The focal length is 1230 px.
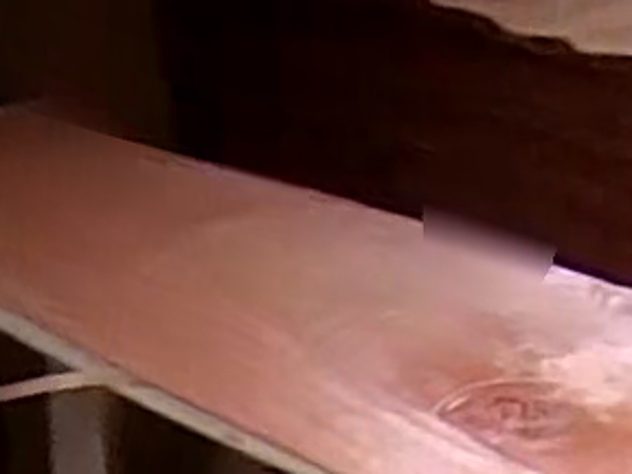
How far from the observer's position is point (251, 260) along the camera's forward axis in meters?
1.200

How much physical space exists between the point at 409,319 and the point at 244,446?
0.217 meters

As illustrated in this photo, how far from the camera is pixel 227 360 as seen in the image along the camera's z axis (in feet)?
3.213

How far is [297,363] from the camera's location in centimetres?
97.4

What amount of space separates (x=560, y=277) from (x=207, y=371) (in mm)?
389

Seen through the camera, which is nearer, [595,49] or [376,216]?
[376,216]

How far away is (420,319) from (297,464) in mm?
217

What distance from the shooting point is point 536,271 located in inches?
47.30

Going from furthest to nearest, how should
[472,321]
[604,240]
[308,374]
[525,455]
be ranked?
[604,240], [472,321], [308,374], [525,455]

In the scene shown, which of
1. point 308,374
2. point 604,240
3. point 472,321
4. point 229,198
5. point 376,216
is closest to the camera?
point 308,374

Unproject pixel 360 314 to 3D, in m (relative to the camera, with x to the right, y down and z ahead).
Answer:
(0.038, 0.066, 1.043)

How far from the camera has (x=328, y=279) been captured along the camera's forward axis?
1122 mm

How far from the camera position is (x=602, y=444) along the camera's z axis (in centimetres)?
86.4

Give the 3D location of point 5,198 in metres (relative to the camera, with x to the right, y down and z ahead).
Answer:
(-0.354, -0.043, 1.424)

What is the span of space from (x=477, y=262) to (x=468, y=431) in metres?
0.312

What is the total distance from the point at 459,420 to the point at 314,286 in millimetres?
243

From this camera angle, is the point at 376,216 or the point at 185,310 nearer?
the point at 185,310

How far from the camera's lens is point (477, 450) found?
0.865 meters

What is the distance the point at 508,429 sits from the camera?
891 millimetres

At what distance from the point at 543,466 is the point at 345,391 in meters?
0.168

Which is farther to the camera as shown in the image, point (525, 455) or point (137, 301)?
point (137, 301)

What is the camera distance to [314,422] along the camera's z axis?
0.900 m

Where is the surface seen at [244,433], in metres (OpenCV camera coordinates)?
(-0.053, 0.146, 0.911)
